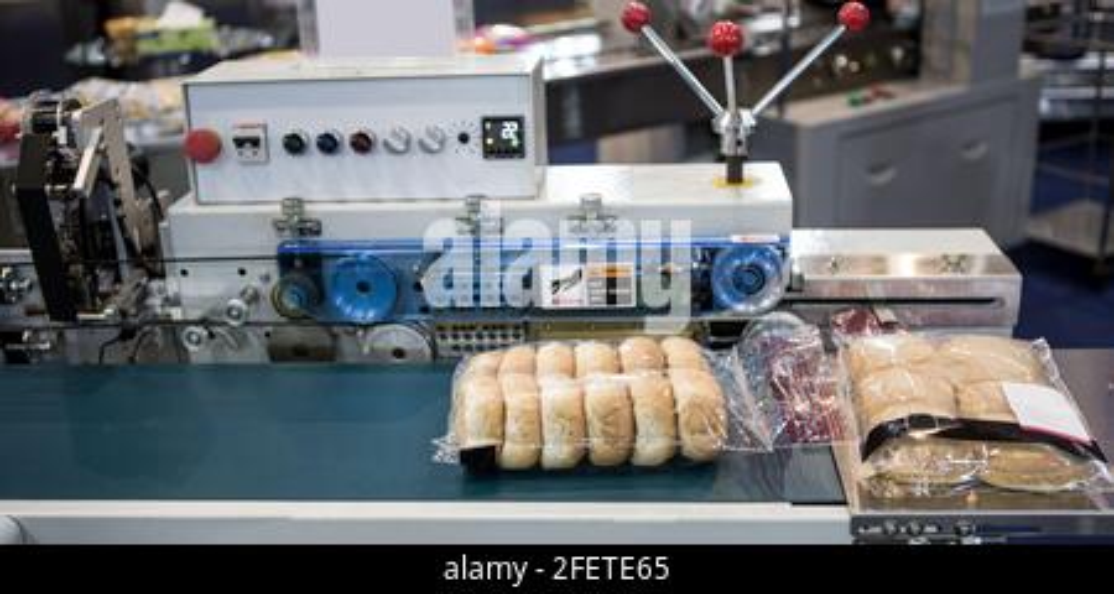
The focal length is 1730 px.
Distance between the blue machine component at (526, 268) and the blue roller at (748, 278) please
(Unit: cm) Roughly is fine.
about 27 cm
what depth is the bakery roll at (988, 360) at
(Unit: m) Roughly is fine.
about 1.89 m
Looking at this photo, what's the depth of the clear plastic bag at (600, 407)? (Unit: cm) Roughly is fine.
about 183 cm
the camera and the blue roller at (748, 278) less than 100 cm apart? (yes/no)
no
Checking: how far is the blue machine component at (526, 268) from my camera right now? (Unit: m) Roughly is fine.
about 2.06 m
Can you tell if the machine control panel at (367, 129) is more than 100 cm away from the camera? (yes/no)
yes
